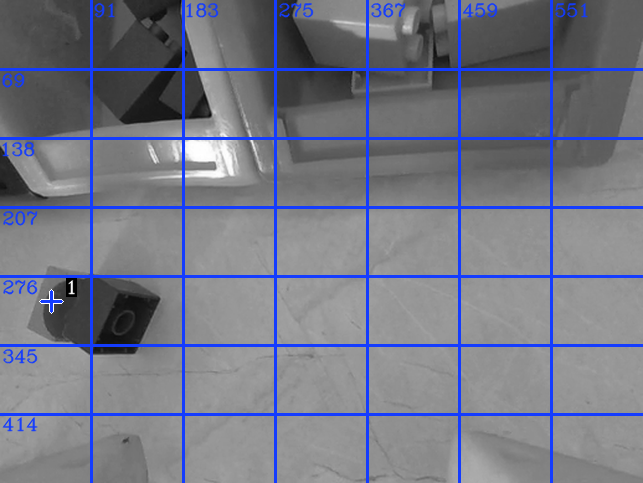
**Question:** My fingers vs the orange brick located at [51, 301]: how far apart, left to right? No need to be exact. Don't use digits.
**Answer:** left by one hundred eleven millimetres

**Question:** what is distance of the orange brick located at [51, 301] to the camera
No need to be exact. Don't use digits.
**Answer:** two hundred twenty-five millimetres

